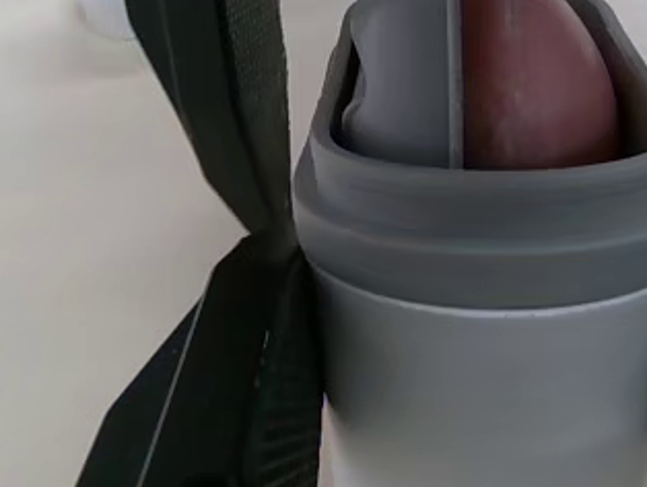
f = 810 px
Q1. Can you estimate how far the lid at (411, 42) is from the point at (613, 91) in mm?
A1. 26 mm

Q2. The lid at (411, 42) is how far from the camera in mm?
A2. 80 mm

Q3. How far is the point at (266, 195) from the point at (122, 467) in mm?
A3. 40 mm

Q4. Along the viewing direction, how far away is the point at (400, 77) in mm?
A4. 80 mm

